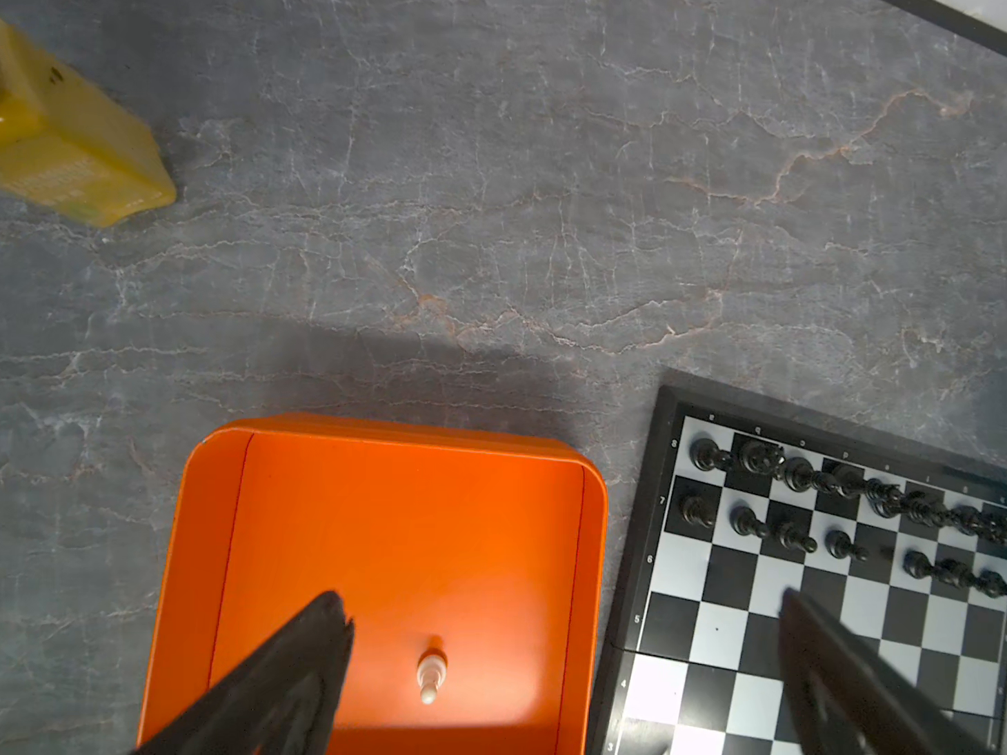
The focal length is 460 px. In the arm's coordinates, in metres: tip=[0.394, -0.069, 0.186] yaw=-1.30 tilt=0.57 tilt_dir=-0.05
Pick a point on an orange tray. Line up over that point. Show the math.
Orange tray: at (452, 526)
Where the gripper would land: (499, 468)
Gap right in the picture ≈ -0.026 m
Gap up in the picture ≈ -0.029 m
Picture right, in the arm's axes = (cos(yaw), sin(yaw)) = (cos(-1.30), sin(-1.30)) = (0.267, -0.964)
Picture up, in the arm's axes = (-sin(yaw), cos(yaw)) = (0.964, 0.267)
Move = gap right × picture right + gap up × picture up = -0.026 × (0.267, -0.964) + (-0.029) × (0.964, 0.267) = (-0.035, 0.017) m
New position = tip + move = (0.394, -0.069) + (-0.035, 0.017) = (0.359, -0.052) m
Length of the move = √((-0.035)² + 0.017²) = 0.039 m
Lined up before the move (within 0.02 m)? 0.039 ≥ 0.02, so no
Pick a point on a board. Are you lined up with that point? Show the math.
Board: at (686, 696)
Where the gripper would land: (499, 468)
Gap right in the picture ≈ 0.107 m
Gap up in the picture ≈ -0.123 m
Picture right, in the arm's axes = (cos(yaw), sin(yaw)) = (cos(-1.30), sin(-1.30)) = (0.267, -0.964)
Picture up, in the arm's axes = (-sin(yaw), cos(yaw)) = (0.964, 0.267)
Move = gap right × picture right + gap up × picture up = 0.107 × (0.267, -0.964) + (-0.123) × (0.964, 0.267) = (-0.090, -0.136) m
New position = tip + move = (0.394, -0.069) + (-0.090, -0.136) = (0.304, -0.205) m
Length of the move = √((-0.090)² + (-0.136)²) = 0.163 m
Lined up (within 0.02 m)? 0.163 ≥ 0.02, so no
